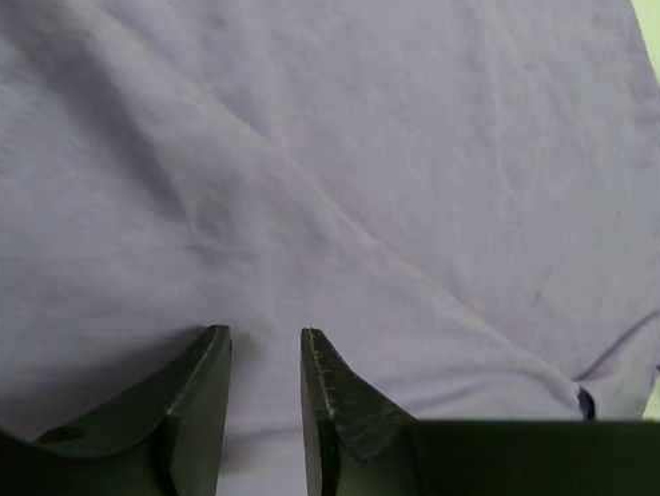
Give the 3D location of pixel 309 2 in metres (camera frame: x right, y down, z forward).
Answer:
(-0.007, -0.076, 0.167)

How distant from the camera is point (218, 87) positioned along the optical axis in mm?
146

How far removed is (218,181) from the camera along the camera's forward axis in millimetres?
138

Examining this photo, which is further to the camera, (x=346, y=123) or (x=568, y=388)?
(x=568, y=388)

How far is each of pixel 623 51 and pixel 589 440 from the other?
15.84 inches

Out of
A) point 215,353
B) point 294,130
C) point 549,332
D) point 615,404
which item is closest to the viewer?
point 215,353

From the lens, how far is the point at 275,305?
0.551 feet

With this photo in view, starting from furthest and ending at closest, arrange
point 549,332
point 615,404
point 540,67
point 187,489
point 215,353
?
point 615,404 > point 549,332 > point 540,67 > point 215,353 > point 187,489

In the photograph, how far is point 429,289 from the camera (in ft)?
0.75

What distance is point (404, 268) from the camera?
0.21 metres

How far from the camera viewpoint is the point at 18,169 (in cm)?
11.0

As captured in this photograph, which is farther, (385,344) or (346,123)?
(385,344)

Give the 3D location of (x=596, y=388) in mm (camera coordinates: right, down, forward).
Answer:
(209, 111, 423)

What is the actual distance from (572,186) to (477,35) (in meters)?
0.14

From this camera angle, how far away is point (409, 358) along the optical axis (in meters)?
0.23

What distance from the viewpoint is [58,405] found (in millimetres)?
121

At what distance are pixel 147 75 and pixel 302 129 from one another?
0.201 ft

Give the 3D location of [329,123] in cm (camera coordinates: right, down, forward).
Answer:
(-0.1, -4.2, 18.0)

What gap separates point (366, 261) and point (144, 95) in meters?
0.10

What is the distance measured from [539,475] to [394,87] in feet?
0.61

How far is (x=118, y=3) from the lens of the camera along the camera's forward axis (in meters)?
0.12

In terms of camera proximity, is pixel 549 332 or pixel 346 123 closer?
pixel 346 123

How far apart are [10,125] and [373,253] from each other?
124 millimetres
